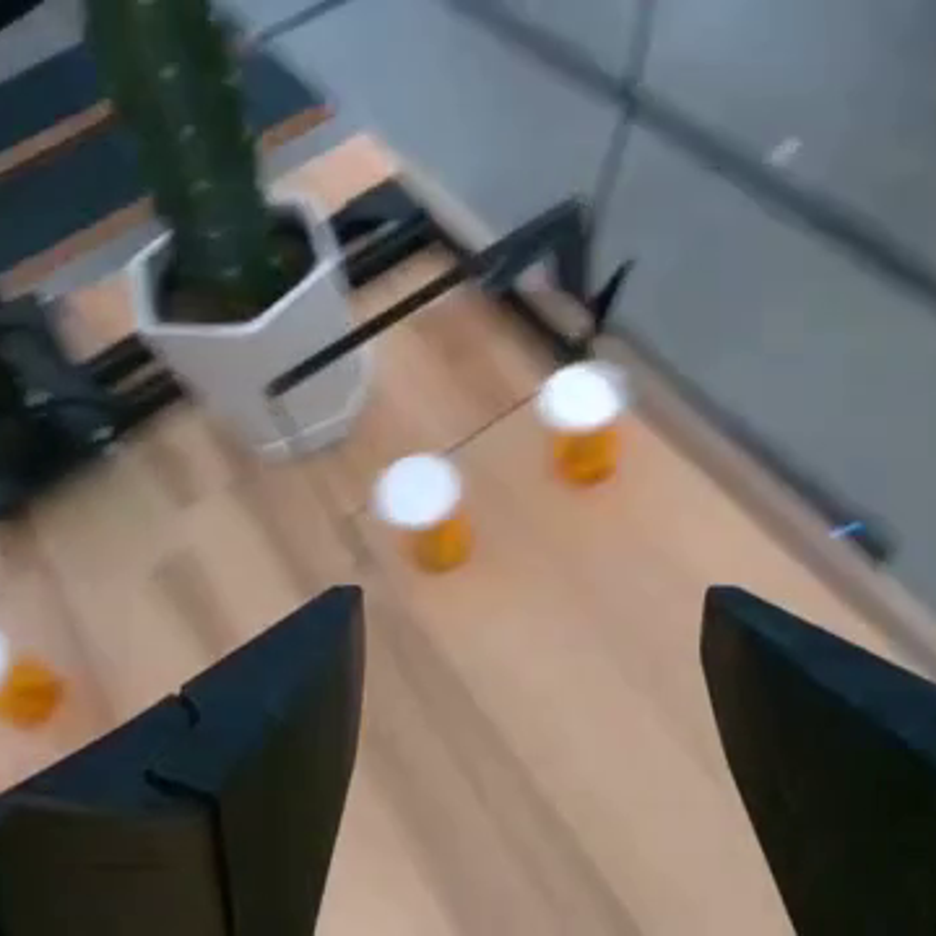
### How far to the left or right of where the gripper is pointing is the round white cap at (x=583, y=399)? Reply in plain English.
The lateral offset of the round white cap at (x=583, y=399) from the gripper fingertips is 56 mm to the right.

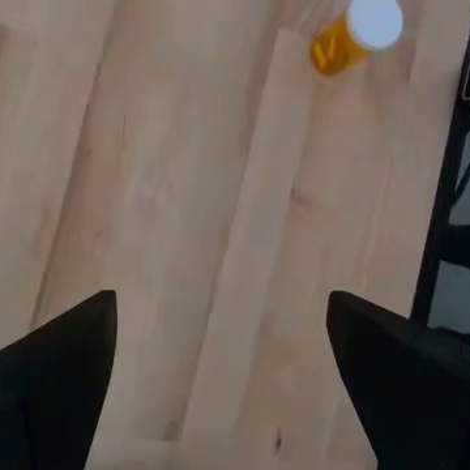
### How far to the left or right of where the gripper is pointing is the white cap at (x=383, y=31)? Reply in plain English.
The lateral offset of the white cap at (x=383, y=31) from the gripper fingertips is 135 mm to the right.

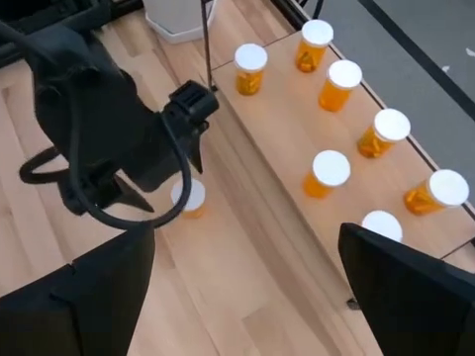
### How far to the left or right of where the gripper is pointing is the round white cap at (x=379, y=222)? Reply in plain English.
The lateral offset of the round white cap at (x=379, y=222) from the gripper fingertips is 168 mm to the right.

